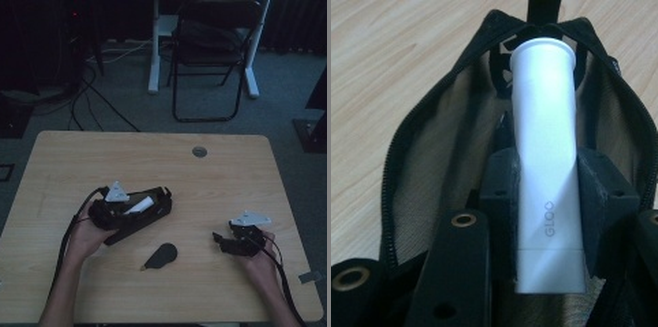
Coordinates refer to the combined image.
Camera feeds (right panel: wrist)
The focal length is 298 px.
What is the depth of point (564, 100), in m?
0.111
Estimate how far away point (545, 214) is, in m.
0.091
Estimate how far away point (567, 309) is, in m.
0.140
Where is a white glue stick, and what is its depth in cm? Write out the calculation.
Pixel: (543, 156)
Edge pixels: (520, 166), (576, 165)
Span in pixels = √((576 − 520)² + (166 − 165)²) = 56 px
Actual span ≈ 1.8 cm
Depth = focal length × actual span / span in pixels = 298 × 1.8 / 56 = 9.6 cm
